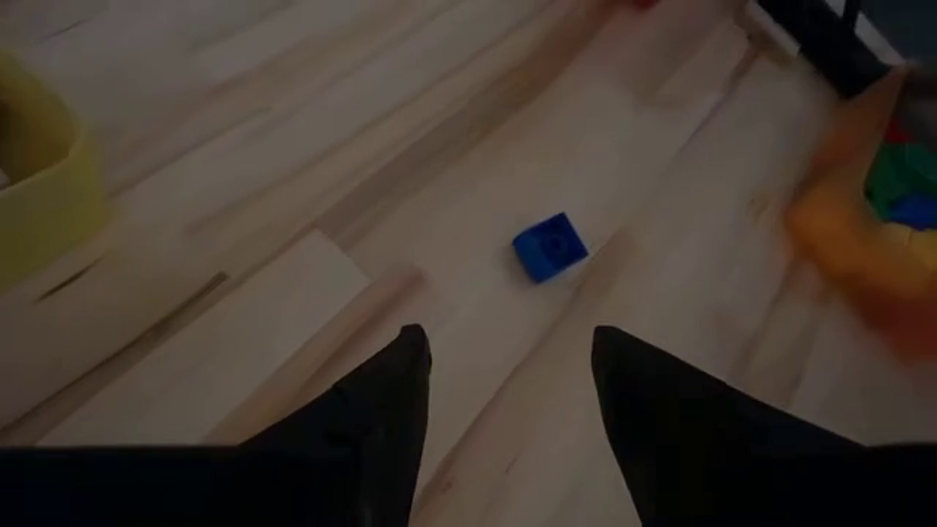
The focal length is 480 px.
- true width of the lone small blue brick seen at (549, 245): 0.040 m
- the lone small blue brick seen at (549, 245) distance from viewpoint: 0.288 m
